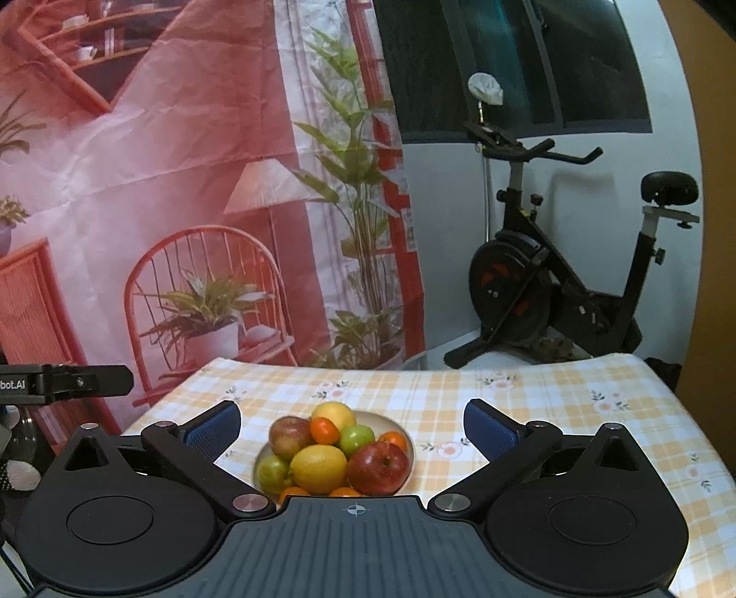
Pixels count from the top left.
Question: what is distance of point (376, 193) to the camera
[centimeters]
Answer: 100.2 cm from the camera.

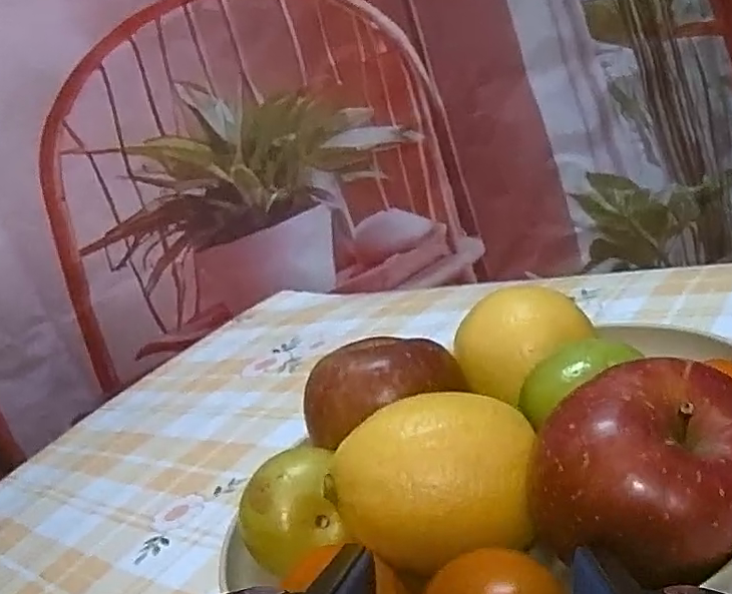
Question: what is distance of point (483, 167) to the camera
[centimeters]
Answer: 79.5 cm from the camera.

